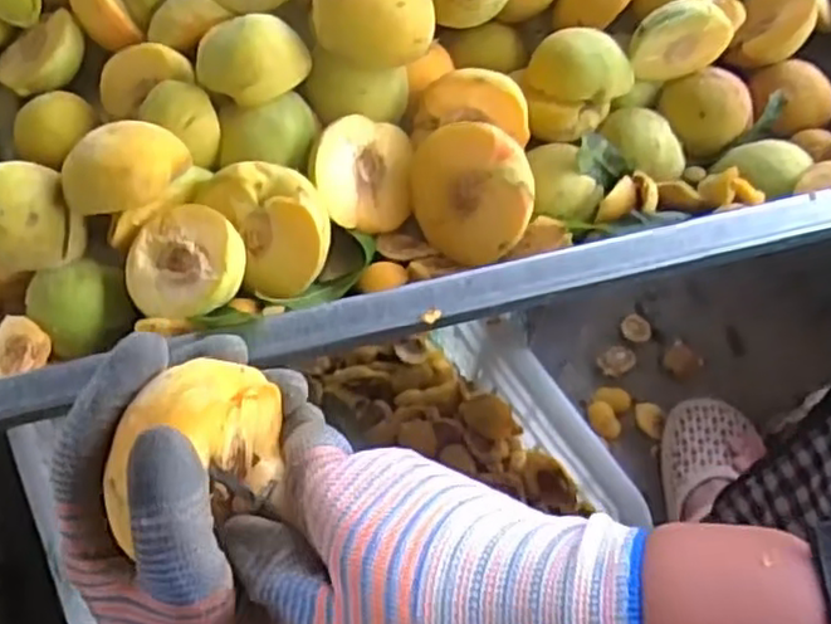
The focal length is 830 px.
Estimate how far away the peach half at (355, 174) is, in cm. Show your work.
Opposite edges: (361, 115), (361, 231)
Actual size ≈ 6.8 cm
Size in pixels = 231 - 115 = 116 px
Depth = focal length * actual size / size in pixels = 830 * 6.8 / 116 = 48.7 cm
